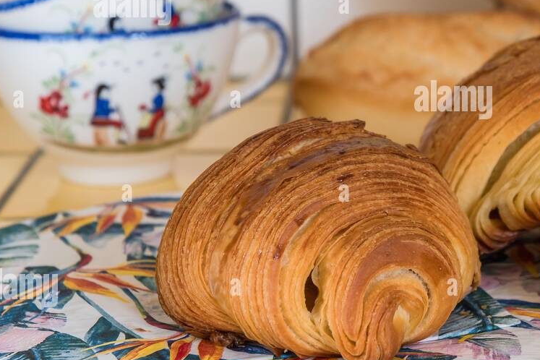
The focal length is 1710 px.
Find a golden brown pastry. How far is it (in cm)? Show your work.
Position in the image: (317, 245)
Edge pixels: (159, 248), (475, 242)
Apparent span = √((475 − 159)² + (248 − 242)²) = 316 px
True span ≈ 10.6 cm
Distance = focal length × true span ÷ apparent span = 1710 × 10.6 ÷ 316 = 57.4 cm
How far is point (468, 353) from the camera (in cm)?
57.4
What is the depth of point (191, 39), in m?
0.745
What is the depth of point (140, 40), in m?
0.731
